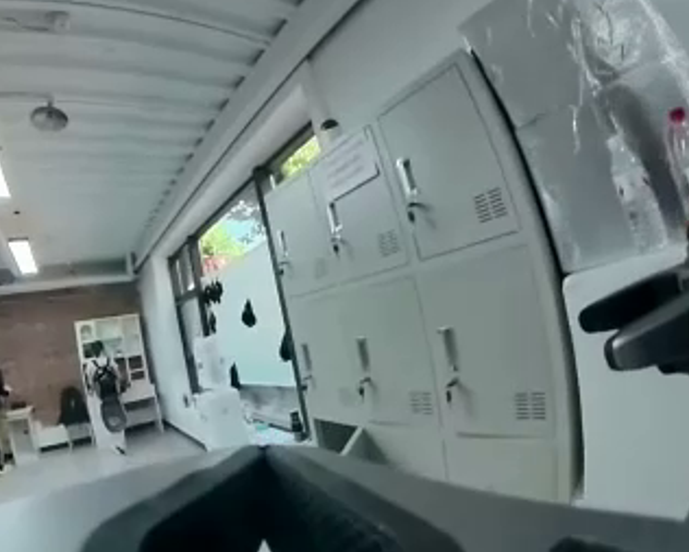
[request] Point to any lockers, then give the depth in centimetres. Don't guess: give 'can't see it' if it isn't shown.
[reply] (432,282), 85.8 cm
[request] In three-dimensional space, how far apart are the point at (103,14) and the point at (360,439), in centimetres?
[reply] About 209.8 cm
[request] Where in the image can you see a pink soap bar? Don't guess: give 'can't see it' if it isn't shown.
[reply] can't see it
[request] Roughly how far is the point at (240,153) from the point at (206,278) in the actual scene, in centimetres?
[reply] About 183.9 cm
